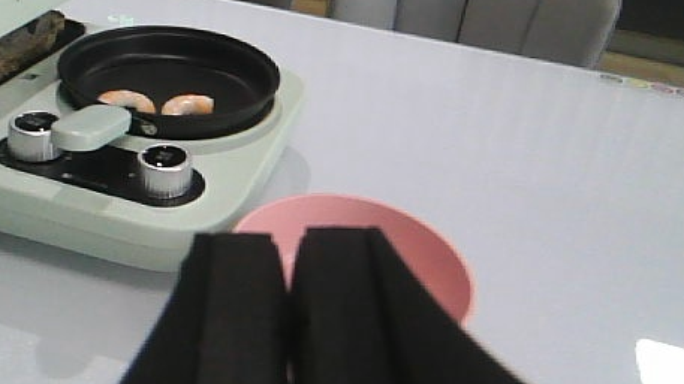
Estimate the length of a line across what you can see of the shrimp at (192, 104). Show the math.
Real span ≈ 3.5 cm
Edge pixels: (163, 104), (213, 104)
Span in the image = 213 − 163 = 50 px
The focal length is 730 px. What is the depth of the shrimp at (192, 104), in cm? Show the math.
Distance from the camera = focal length × real span / span in the image = 730 × 3.5 / 50 = 51.1 cm
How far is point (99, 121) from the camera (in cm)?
42.7
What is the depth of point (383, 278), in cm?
9.6
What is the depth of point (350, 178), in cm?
59.0
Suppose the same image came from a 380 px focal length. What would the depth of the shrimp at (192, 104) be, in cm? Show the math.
Distance from the camera = focal length × real span / span in the image = 380 × 3.5 / 50 = 26.6 cm
